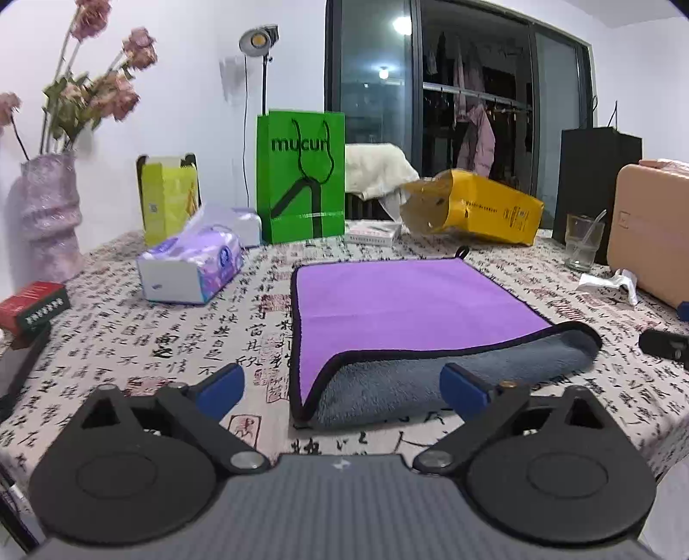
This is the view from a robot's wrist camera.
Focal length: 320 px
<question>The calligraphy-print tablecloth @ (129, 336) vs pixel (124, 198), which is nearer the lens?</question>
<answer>the calligraphy-print tablecloth @ (129, 336)</answer>
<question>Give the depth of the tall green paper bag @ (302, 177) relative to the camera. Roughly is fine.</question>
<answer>about 62 cm</answer>
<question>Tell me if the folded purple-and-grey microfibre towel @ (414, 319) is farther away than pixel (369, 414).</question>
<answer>yes</answer>
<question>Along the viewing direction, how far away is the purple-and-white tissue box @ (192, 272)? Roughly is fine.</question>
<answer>about 35 cm</answer>
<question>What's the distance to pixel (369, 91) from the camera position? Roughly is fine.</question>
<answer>about 198 cm</answer>
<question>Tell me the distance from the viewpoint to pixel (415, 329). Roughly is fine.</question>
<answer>about 32 cm</answer>
